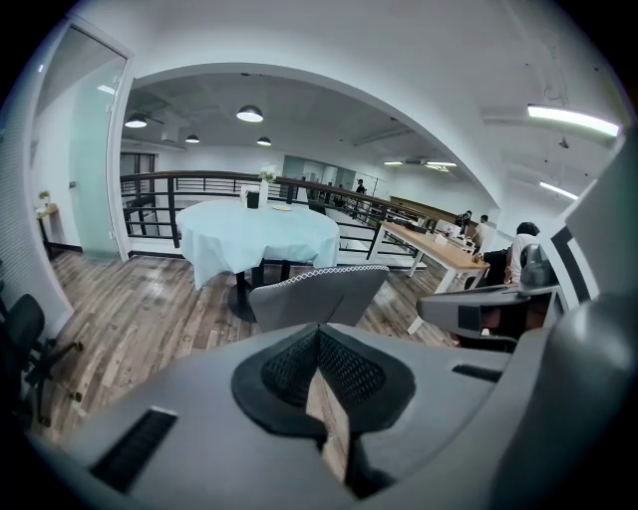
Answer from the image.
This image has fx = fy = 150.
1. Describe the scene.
This is a bright indoor space, like an office, on an upper level with a dark railing and a wide arch overhead. A round table with a pale blue cloth stands near the railing, with a grey chair in front of it and a long table to the right. A few people are visible on the right and in the background, and grey and black gripper parts fill the foreground.
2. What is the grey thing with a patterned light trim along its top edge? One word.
Chair
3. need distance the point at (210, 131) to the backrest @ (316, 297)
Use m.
~6.47 metres
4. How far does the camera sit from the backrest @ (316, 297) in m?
~0.35 metres
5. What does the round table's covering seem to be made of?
Fabric or cloth
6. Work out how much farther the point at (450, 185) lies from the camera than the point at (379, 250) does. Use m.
~1.93 metres
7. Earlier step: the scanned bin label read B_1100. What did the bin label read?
B_1100
